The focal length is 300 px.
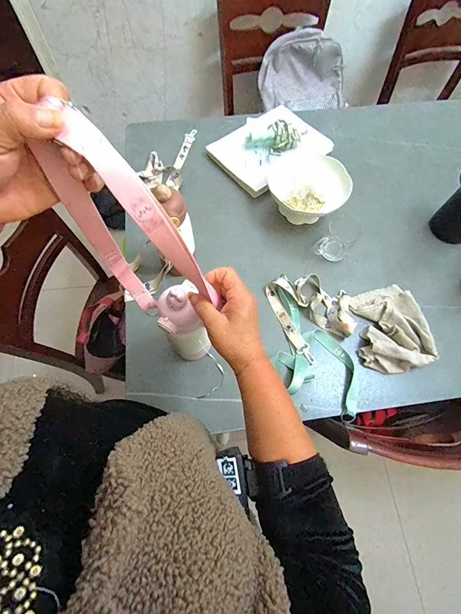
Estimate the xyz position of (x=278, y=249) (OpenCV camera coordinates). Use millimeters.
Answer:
(117, -141, 732)

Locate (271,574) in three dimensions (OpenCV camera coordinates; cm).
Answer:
(3.0, 19.6, 21.9)

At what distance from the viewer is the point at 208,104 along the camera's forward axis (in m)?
1.40

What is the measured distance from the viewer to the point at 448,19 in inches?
45.03

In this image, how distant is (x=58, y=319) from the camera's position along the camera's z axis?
5.216ft

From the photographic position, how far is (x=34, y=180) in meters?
0.26

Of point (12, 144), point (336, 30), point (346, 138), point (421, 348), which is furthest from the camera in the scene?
point (336, 30)

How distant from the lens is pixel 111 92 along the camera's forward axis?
1373 millimetres

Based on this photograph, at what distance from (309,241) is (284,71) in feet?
2.79

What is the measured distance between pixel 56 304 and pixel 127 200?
1.54m

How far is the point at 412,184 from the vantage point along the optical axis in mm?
792

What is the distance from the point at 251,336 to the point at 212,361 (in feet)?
0.93

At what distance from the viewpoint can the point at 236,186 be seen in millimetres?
815

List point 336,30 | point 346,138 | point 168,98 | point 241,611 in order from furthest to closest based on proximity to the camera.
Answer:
point 168,98 > point 336,30 > point 346,138 > point 241,611

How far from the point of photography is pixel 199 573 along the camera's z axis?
0.17m

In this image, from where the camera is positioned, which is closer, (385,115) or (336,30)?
(385,115)

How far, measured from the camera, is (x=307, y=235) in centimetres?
73.7

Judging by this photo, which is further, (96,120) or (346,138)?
(96,120)

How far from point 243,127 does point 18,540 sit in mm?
953

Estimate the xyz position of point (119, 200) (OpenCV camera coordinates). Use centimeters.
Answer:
(-9.8, -9.4, 26.3)

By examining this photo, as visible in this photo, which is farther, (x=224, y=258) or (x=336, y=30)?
(x=336, y=30)

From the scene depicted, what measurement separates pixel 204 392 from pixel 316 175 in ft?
1.89

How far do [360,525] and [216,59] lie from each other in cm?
206.5
